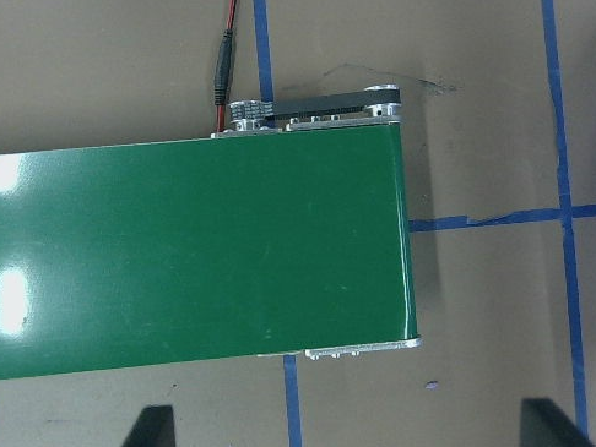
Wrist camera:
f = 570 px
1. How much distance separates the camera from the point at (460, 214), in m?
The point at (460, 214) sits about 0.467 meters away.
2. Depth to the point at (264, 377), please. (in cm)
46.4 centimeters.
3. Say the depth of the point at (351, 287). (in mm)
Around 396 millimeters.
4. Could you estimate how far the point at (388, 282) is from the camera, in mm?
Close to 397 millimeters.
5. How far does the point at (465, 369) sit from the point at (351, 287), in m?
Approximately 0.149 meters.
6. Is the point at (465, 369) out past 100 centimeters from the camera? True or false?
false
